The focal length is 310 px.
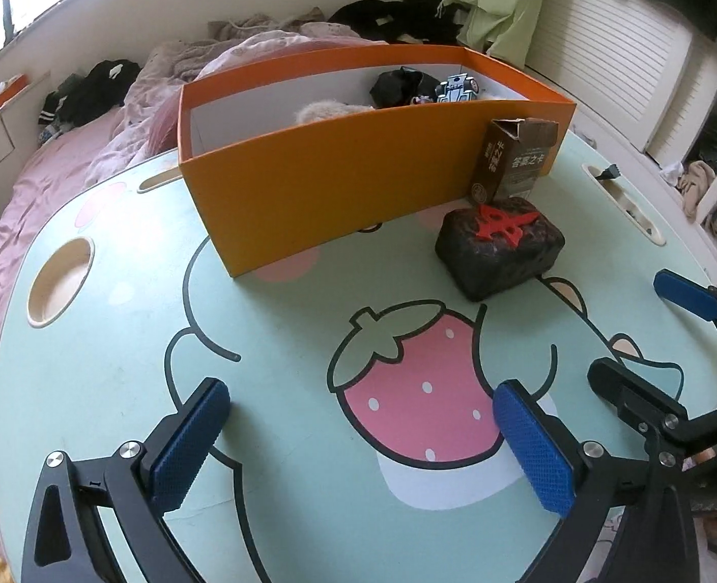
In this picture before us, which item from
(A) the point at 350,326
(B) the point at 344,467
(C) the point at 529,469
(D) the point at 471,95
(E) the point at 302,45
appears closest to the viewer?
(C) the point at 529,469

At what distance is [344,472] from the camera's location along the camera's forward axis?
97 millimetres

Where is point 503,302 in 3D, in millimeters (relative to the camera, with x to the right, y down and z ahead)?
(69, 5, 138)

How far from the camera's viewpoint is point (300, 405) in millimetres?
111

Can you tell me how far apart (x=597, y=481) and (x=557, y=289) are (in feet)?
0.38

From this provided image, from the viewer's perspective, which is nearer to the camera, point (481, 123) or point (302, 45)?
point (481, 123)

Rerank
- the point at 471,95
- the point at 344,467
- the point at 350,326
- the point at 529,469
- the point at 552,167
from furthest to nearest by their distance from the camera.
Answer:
the point at 552,167 → the point at 471,95 → the point at 350,326 → the point at 344,467 → the point at 529,469

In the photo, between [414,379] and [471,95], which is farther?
[471,95]

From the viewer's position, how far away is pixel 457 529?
0.08 m

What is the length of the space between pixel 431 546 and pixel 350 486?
38 millimetres

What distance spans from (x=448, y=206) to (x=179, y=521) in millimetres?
206

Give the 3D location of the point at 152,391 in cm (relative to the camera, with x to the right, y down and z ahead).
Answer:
(-9.0, 4.4, 11.0)

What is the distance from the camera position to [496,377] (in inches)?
4.61

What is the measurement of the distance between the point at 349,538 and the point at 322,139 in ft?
0.47

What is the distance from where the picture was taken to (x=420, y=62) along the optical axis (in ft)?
0.68

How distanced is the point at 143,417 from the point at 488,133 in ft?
0.69

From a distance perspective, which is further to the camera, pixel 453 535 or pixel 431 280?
pixel 431 280

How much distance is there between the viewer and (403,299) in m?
0.14

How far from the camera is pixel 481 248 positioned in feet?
0.40

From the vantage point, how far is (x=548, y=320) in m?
0.13

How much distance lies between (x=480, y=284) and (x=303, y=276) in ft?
0.26

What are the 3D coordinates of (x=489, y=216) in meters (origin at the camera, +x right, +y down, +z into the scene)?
(0.061, -0.035, 0.134)

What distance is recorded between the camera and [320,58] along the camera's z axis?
0.589 feet
